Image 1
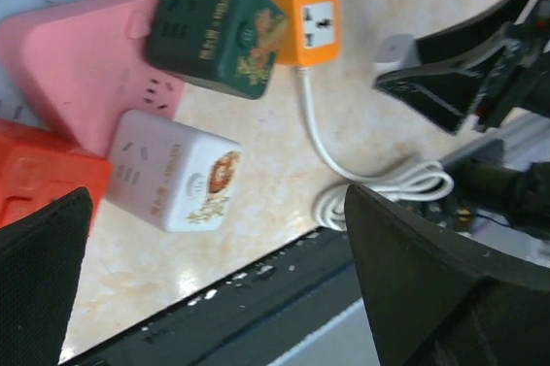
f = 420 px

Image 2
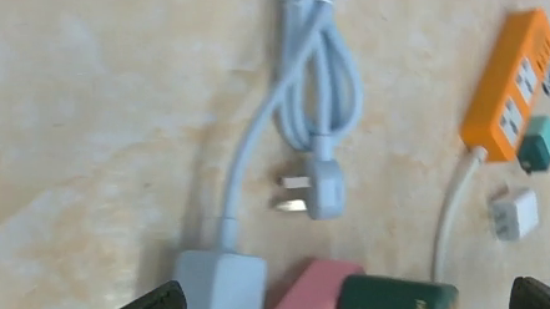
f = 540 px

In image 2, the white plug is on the right.
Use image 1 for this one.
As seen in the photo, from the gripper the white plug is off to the left.
